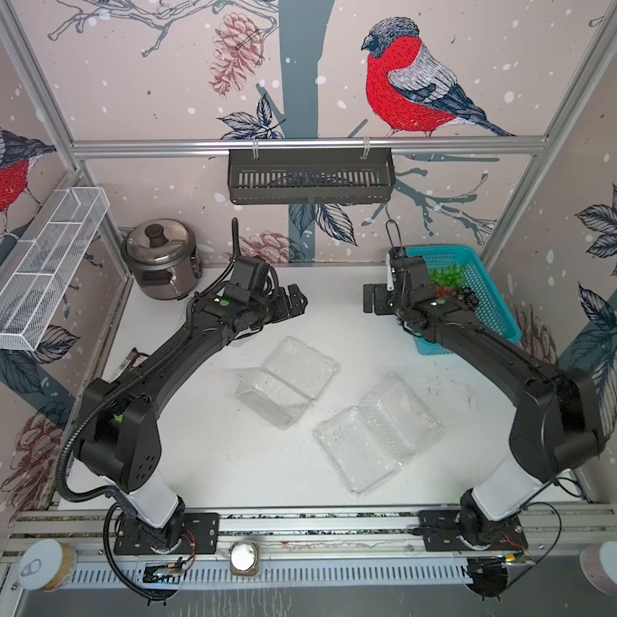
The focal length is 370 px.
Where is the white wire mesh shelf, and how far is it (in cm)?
(19, 319), 71.0 cm
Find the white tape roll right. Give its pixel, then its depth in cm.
(610, 567), 66.6 cm
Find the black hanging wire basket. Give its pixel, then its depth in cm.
(268, 176), 108.6 cm
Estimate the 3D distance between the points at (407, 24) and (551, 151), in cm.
48.6
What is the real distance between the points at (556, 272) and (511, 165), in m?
0.31
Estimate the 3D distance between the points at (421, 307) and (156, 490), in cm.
52.6
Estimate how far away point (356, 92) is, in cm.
88.6
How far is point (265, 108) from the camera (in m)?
0.91
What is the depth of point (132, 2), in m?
0.75
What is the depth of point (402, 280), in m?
0.69
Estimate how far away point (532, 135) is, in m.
0.94
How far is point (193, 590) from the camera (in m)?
0.70
